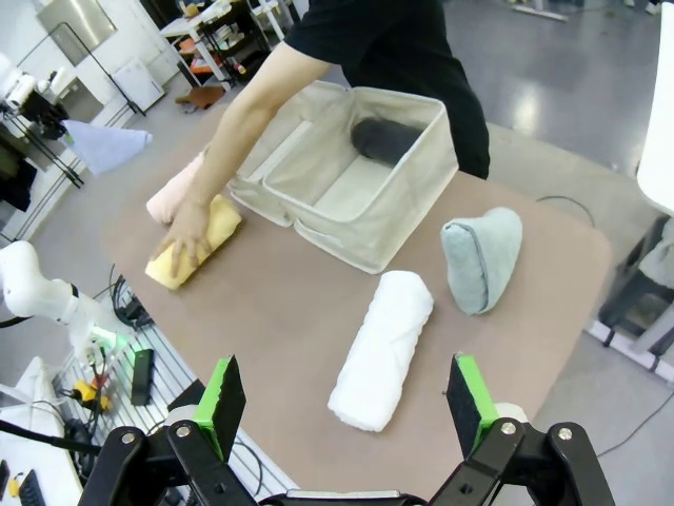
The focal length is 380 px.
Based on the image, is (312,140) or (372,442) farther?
(312,140)

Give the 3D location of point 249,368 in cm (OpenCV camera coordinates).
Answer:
(-15.1, 18.3, 62.5)

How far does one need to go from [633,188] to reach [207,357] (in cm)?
191.4

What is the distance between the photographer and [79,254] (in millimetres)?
2655

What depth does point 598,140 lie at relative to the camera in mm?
1620

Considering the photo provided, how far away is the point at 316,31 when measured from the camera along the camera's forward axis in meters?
0.514

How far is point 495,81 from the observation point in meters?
2.064

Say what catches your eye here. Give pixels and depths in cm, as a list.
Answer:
- white roll (384, 349): 48.4 cm

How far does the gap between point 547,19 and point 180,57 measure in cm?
324.1

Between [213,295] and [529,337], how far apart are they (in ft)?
1.891

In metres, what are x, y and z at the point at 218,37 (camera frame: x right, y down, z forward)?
(-1.001, -1.880, 2.736)

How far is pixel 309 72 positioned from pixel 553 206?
142.8 cm

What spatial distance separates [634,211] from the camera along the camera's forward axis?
138.0 centimetres

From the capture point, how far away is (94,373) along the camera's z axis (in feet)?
2.865

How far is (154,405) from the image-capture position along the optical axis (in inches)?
32.40

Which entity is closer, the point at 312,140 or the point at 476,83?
the point at 312,140

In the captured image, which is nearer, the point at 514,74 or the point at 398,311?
the point at 398,311

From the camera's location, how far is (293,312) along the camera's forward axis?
65.2cm
